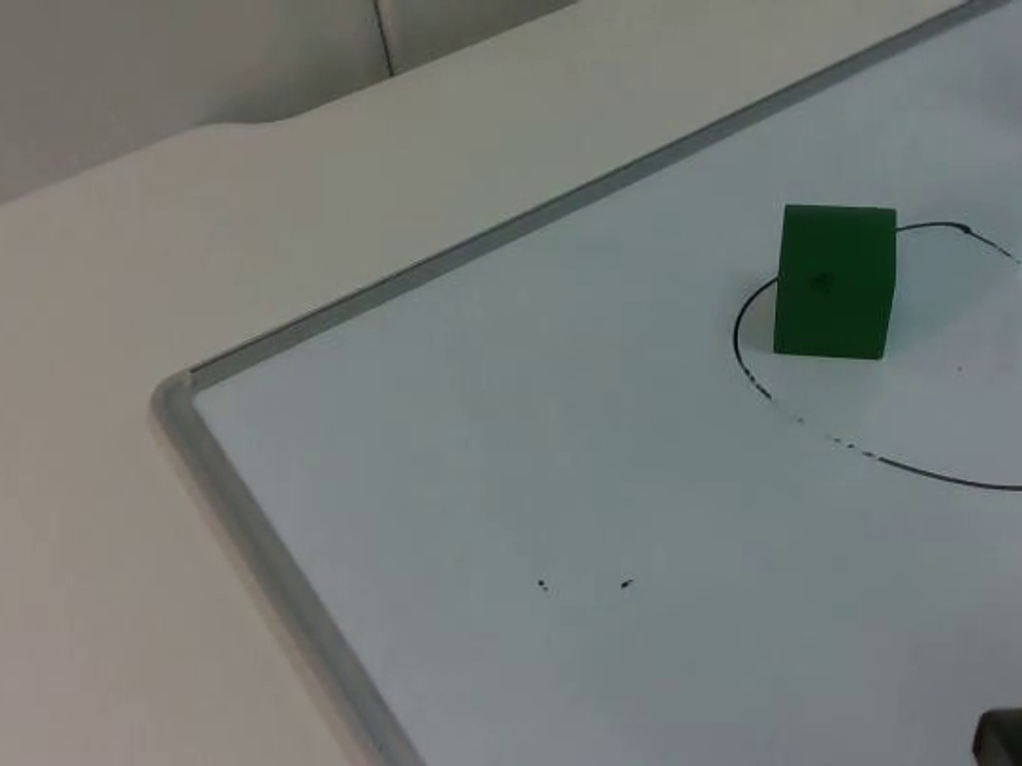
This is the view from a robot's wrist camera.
[INFO] the green cube z distance from camera: 50.4 cm
[INFO] estimated width of the green cube: 4.9 cm
